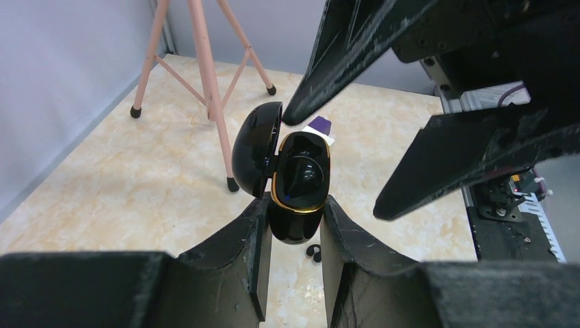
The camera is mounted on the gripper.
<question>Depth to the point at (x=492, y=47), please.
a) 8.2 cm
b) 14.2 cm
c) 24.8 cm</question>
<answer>b</answer>
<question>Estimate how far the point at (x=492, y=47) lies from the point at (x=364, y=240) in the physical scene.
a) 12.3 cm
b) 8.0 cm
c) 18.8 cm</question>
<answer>a</answer>
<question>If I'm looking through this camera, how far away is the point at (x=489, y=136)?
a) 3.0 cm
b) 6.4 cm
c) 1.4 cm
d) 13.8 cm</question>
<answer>d</answer>
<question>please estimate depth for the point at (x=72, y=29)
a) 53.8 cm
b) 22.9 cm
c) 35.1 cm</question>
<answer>a</answer>
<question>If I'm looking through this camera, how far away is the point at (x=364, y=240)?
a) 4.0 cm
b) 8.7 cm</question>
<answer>b</answer>
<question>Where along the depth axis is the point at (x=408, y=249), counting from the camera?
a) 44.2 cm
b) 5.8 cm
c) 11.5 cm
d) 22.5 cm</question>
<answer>a</answer>
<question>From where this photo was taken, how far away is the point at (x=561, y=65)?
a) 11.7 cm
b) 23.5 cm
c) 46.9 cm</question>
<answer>a</answer>
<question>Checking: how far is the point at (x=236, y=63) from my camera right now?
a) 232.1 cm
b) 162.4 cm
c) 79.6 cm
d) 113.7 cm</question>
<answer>c</answer>
